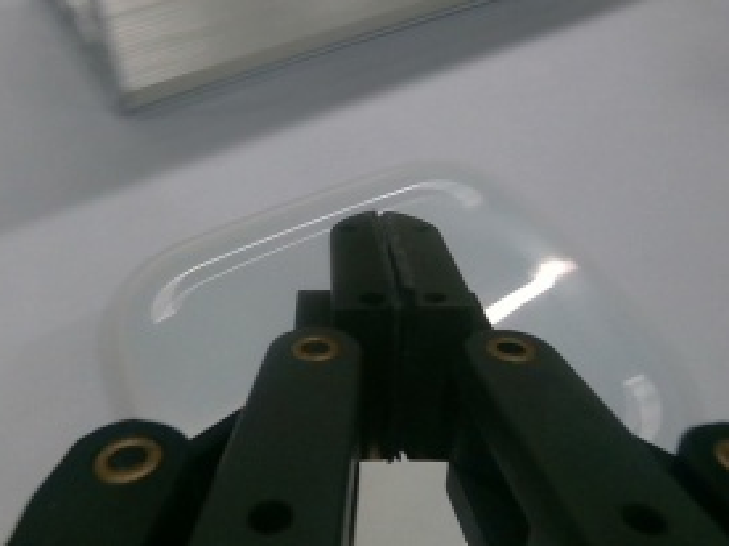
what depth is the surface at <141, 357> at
roughly 0.197 m
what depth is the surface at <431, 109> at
roughly 0.299 m
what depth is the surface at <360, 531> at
roughly 0.171 m
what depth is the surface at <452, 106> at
roughly 0.302 m
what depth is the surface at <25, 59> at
roughly 0.287 m
